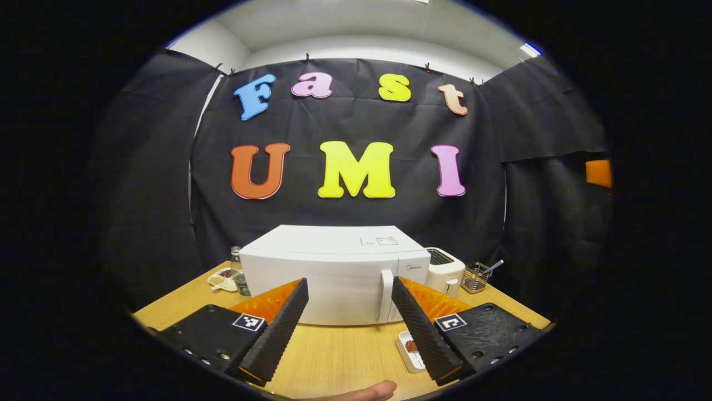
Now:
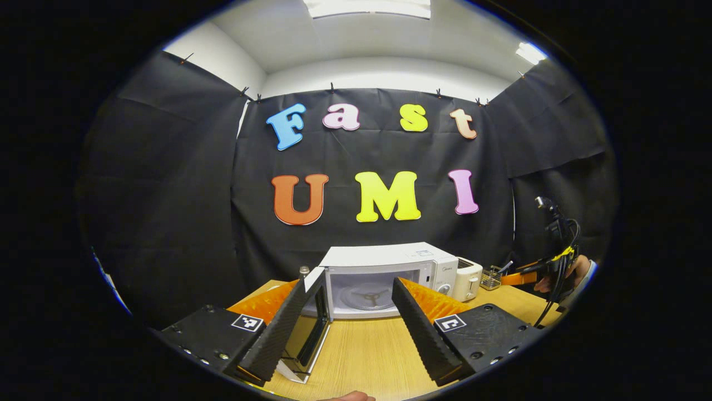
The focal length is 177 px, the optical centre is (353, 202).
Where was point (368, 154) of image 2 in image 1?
[338, 123]
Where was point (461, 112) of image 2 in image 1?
[452, 87]
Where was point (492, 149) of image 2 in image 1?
[484, 129]
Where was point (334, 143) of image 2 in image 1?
[300, 111]
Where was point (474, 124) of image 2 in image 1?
[466, 101]
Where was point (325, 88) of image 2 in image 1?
[299, 59]
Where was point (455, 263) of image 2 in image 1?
[427, 260]
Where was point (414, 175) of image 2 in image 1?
[389, 147]
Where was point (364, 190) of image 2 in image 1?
[329, 160]
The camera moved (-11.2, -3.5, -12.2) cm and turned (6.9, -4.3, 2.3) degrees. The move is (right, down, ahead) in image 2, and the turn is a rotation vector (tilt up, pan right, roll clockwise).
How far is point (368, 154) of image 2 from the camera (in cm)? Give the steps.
Match in image 1: (338, 123)
Lens distortion: too large to triangulate
Depth by eye ≈ 94.5 cm
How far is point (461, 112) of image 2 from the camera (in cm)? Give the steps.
Match in image 1: (452, 87)
Lens distortion: too large to triangulate
Depth by eye ≈ 94.5 cm
